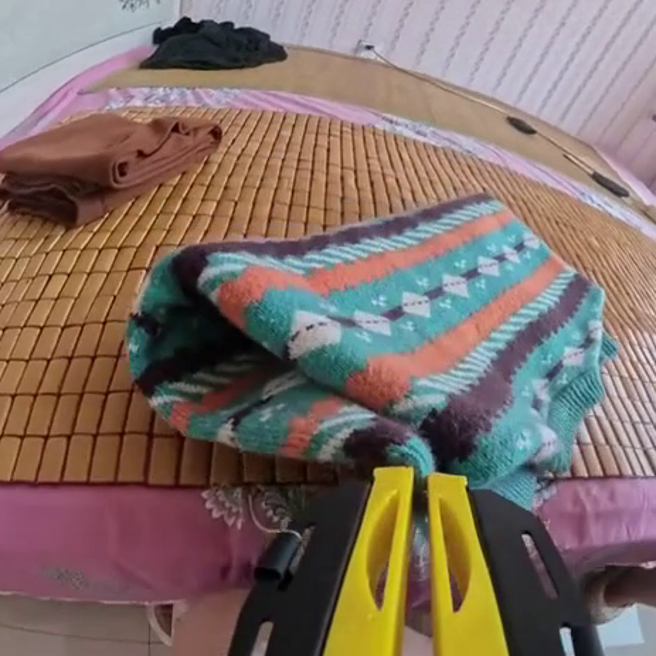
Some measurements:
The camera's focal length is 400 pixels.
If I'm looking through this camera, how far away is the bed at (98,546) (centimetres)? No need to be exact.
~24 cm
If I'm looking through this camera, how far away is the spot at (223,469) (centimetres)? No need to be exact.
~27 cm
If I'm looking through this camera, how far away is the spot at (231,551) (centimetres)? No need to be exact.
~25 cm
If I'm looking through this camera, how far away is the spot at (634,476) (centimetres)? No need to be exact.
~31 cm
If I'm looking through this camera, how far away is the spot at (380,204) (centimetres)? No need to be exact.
~57 cm
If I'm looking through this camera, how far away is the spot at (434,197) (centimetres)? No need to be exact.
~64 cm
